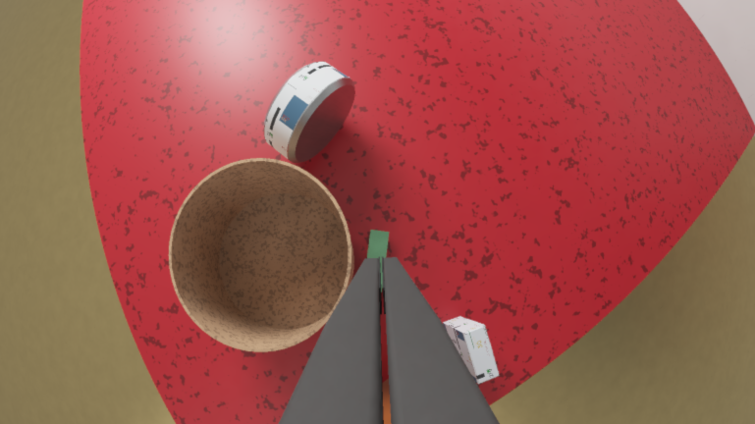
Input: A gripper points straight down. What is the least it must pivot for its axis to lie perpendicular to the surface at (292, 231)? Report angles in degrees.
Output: 0
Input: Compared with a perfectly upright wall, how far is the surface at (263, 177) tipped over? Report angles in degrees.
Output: 0
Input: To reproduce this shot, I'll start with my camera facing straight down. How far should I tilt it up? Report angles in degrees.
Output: 11
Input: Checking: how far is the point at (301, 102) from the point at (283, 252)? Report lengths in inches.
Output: 5.1
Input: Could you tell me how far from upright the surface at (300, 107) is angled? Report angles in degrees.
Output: 71
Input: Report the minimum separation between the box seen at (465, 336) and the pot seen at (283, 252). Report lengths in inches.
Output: 3.5
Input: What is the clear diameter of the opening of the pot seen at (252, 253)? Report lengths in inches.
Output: 4.7
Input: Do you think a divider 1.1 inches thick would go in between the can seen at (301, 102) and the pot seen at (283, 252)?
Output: no
